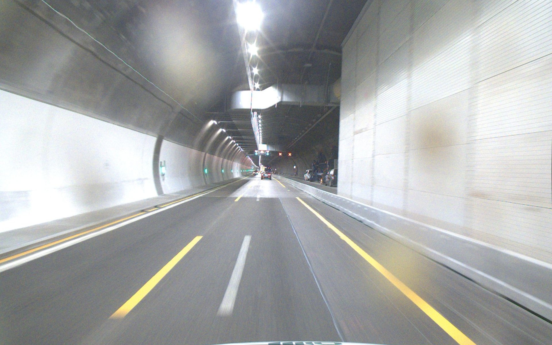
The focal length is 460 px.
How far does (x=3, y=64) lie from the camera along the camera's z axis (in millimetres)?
9828

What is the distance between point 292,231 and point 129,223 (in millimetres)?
4979

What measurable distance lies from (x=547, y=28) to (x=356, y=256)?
14.9ft

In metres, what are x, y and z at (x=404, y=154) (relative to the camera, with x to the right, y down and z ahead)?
(3.51, -0.41, 13.15)

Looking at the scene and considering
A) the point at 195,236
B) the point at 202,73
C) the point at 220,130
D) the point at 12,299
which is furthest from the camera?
the point at 220,130

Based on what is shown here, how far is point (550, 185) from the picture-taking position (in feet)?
20.9

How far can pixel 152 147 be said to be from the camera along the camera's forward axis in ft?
79.6

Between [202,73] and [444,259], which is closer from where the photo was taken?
[444,259]

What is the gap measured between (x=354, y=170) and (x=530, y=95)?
44.3ft

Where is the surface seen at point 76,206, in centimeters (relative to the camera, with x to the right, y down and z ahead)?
(-625, 108, 1425)

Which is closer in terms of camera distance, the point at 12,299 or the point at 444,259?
the point at 12,299

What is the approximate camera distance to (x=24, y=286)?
6.10 metres

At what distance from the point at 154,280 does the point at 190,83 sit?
726 inches

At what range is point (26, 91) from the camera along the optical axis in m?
11.1

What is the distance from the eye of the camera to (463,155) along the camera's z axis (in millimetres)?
9225

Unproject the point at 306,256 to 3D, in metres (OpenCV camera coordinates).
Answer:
(0.46, 1.47, 8.23)

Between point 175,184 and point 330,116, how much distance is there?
76.0 ft

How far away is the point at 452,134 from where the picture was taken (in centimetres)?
978

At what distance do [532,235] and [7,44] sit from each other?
10.3 metres

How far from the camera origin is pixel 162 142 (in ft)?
86.4

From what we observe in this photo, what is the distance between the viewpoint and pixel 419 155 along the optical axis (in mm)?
11753

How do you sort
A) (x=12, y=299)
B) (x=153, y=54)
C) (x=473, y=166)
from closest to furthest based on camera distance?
(x=12, y=299), (x=473, y=166), (x=153, y=54)

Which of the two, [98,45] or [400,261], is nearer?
[400,261]
